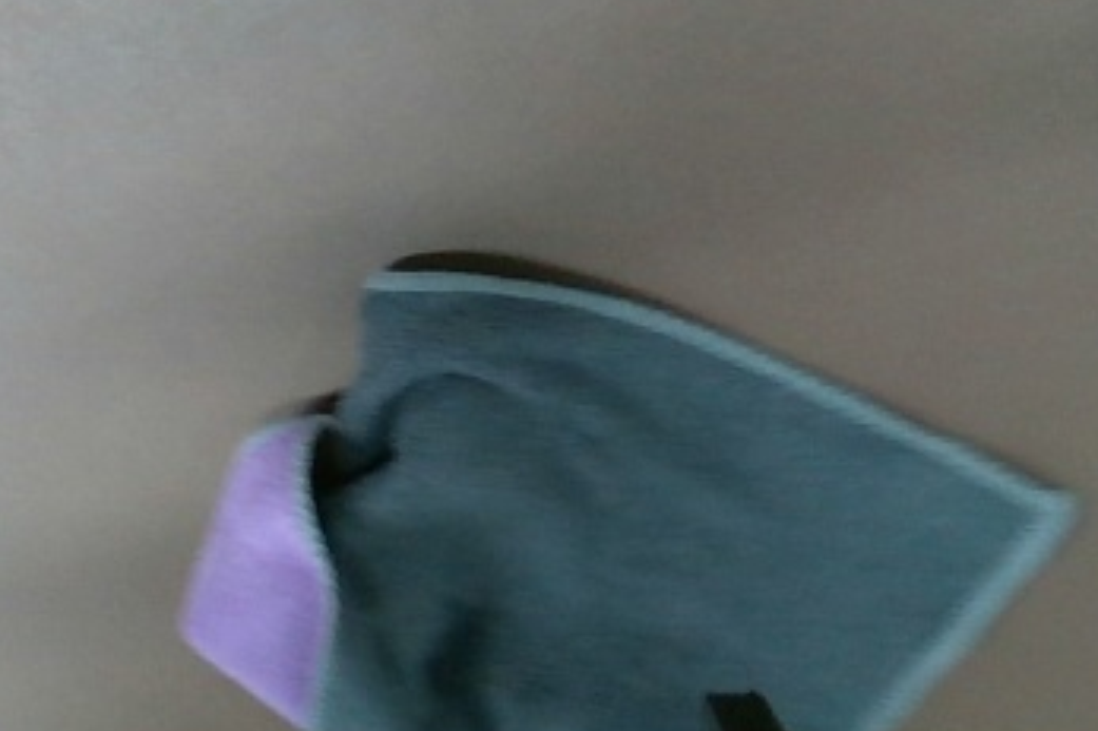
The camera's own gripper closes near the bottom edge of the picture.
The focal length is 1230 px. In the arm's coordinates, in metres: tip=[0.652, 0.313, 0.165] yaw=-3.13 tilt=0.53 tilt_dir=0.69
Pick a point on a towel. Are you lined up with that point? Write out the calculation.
Towel: pixel (577, 514)
Going straight down, the gripper lands at: (664, 233)
Gap right in the image ≈ -0.015 m
Gap up in the image ≈ -0.085 m
Image right, in the arm's axes = (cos(yaw), sin(yaw)) = (cos(-3.13), sin(-3.13)) = (-1.000, -0.012)
Image up, in the arm's axes = (-sin(yaw), cos(yaw)) = (0.012, -1.000)
Move = gap right × image right + gap up × image up = -0.015 × (-1.000, -0.012) + (-0.085) × (0.012, -1.000) = (0.014, 0.085) m
Target = tip + move = (0.652, 0.313) + (0.014, 0.085) = (0.666, 0.398) m
Distance to move = √(0.014² + 0.085²) = 0.086 m
Lined up (within 0.02 m)? 0.086 ≥ 0.02, so no
